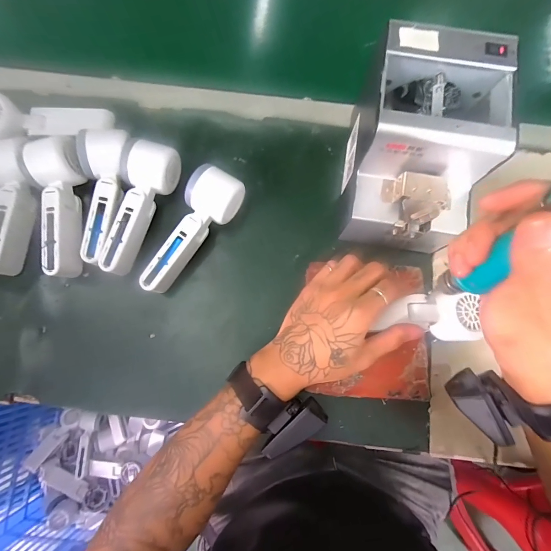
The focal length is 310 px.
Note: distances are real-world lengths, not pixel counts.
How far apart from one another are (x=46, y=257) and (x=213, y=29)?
1.604 feet

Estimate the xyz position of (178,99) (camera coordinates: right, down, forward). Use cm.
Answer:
(-13.4, -24.3, 42.8)

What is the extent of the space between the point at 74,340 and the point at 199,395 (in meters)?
0.16

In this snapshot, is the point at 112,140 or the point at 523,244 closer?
the point at 523,244

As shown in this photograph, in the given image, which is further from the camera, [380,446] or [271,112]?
[271,112]

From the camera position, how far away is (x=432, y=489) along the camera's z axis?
47.5 cm

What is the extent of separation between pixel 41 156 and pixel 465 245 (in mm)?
437

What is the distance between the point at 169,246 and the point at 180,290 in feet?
0.23

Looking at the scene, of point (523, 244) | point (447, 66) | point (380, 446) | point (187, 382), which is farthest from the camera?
point (187, 382)

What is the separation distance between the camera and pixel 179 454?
11.38 inches

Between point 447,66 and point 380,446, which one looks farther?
point 380,446

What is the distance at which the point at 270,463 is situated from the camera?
0.48 m

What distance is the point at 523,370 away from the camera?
217 mm

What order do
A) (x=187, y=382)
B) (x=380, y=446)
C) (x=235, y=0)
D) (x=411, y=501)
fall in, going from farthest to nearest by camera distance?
(x=235, y=0) > (x=411, y=501) > (x=187, y=382) > (x=380, y=446)

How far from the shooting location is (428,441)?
0.35 metres

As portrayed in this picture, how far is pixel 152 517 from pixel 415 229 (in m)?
0.37

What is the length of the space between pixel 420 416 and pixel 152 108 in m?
0.51

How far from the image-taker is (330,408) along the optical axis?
35.9 cm

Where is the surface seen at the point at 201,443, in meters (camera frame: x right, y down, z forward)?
(-0.069, 0.156, 0.288)

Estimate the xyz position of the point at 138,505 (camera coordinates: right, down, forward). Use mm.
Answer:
(-123, 206, 278)

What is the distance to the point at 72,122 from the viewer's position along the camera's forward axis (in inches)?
15.37

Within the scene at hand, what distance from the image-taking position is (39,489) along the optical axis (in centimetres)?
77.7

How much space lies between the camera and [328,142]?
1.390 ft
